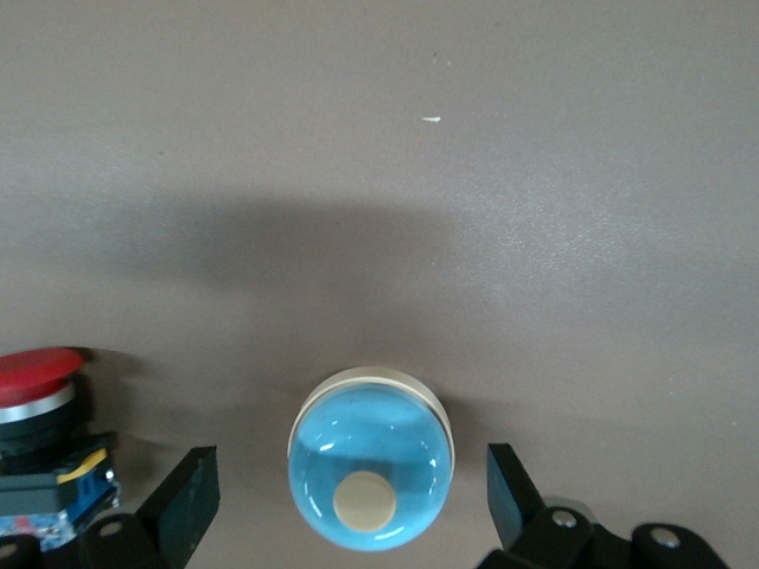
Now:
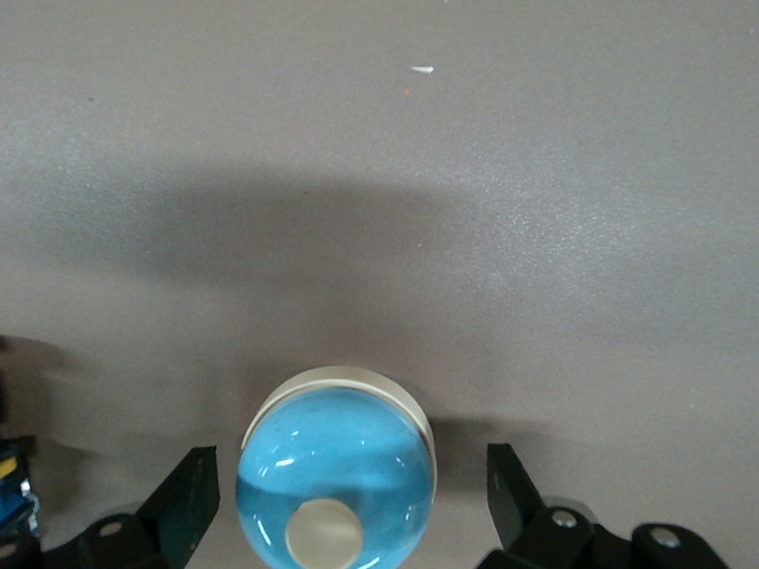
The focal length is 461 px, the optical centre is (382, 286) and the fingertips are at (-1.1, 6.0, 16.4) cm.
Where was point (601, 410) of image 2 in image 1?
[593, 398]
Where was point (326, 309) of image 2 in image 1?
[357, 319]
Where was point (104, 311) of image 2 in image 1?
[171, 324]
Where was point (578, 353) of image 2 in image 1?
[570, 351]
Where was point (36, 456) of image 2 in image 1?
[118, 449]
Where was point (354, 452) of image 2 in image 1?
[385, 436]
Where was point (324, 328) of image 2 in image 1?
[355, 335]
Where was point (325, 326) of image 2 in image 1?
[356, 333]
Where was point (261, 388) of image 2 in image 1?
[305, 386]
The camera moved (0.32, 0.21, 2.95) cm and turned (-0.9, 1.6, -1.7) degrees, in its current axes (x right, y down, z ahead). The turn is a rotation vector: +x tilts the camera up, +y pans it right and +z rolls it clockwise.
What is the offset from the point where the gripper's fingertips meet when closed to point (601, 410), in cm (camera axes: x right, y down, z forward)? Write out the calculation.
Same point in image 1: (593, 398)
Lens distortion: small
Without the rotation = (593, 398) rotated by (0.9, -1.6, 1.7) degrees = (574, 395)
Shift in x = 574 - 601 = -27 px
Pixels from centre = 574 - 382 = 192 px
Depth = (focal length * move right - pixels from centre * move ahead) / shift = (461 * 0.32 - 192 * 2.95) / (-27) = (147.52 - 566.4) / (-27) = -418.88 / (-27) = 15.5 cm
Right of the camera = (x - centre x) * depth / focal length = (601 - 382) * 15.5 / 461 = 7.4 cm
Down from the camera = (y - centre y) * depth / focal length = (410 - 286) * 15.5 / 461 = 4.2 cm
From the fingertips = (right, down, depth) - fingertips = (7.4, 4.2, 15.5) - (-1.1, 6.0, 16.4) = (8.5, -1.8, -0.9) cm
If I closed now, would that point be between the fingertips? no
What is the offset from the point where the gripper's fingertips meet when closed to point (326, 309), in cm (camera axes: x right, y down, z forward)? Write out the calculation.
Same point in image 1: (357, 319)
Lens distortion: small
Without the rotation = (357, 319) rotated by (0.9, -1.6, 1.7) degrees = (343, 311)
Shift in x = 343 - 326 = 17 px
Pixels from centre = 343 - 382 = -39 px
Depth = (focal length * move right - pixels from centre * move ahead) / shift = (461 * 0.32 - (-39) * 2.95) / 17 = (147.52 - (-115.05)) / 17 = 262.57 / 17 = 15.4 cm
Right of the camera = (x - centre x) * depth / focal length = (326 - 382) * 15.4 / 461 = -1.9 cm
Down from the camera = (y - centre y) * depth / focal length = (309 - 286) * 15.4 / 461 = 0.8 cm
From the fingertips = (right, down, depth) - fingertips = (-1.9, 0.8, 15.4) - (-1.1, 6.0, 16.4) = (-0.8, -5.2, -1.0) cm
If I closed now, would that point be between the fingertips? no
